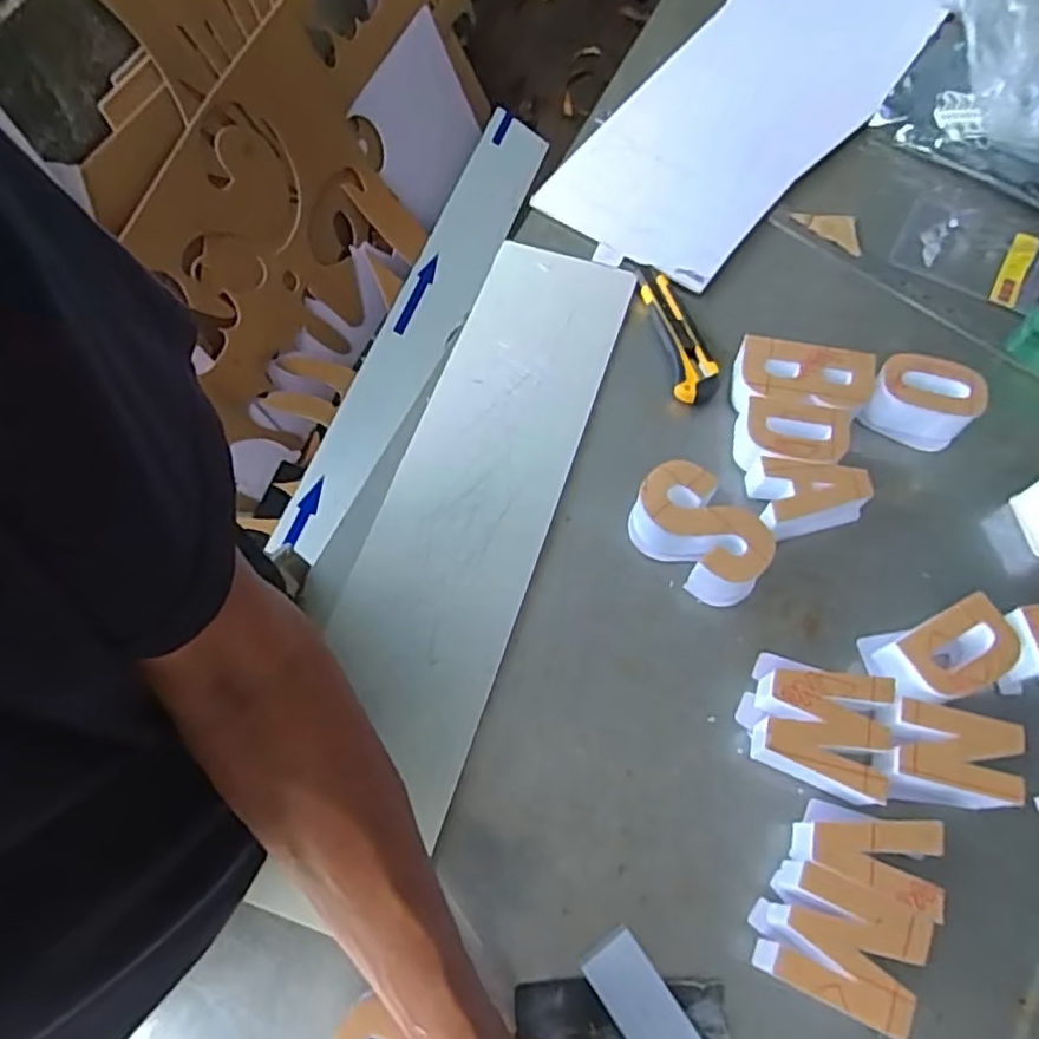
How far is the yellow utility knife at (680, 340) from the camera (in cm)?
67.3
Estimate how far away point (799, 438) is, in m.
0.597
